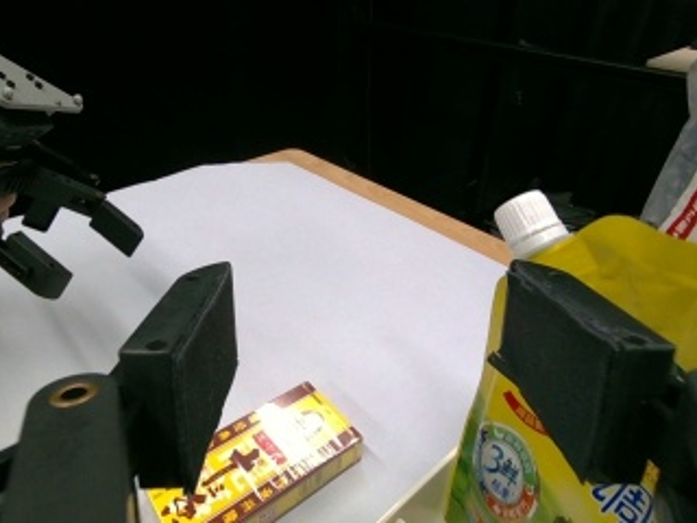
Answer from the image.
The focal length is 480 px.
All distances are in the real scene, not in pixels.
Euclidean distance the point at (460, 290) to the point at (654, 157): 6.1 ft
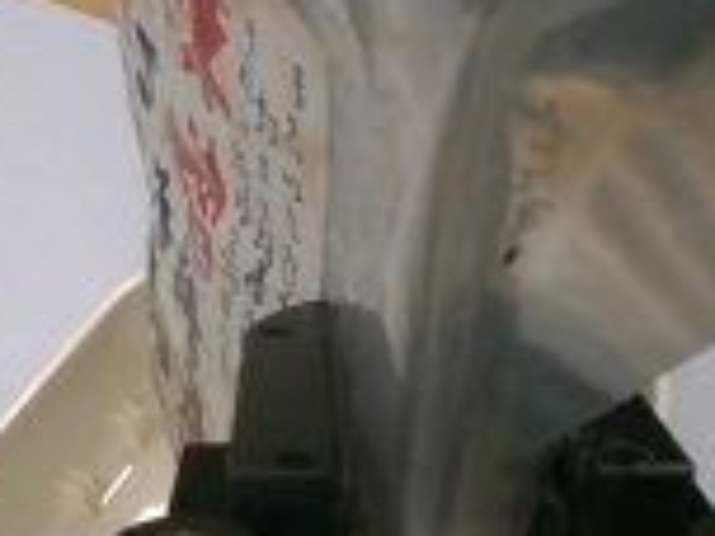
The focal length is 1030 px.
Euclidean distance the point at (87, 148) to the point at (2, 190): 0.1 ft
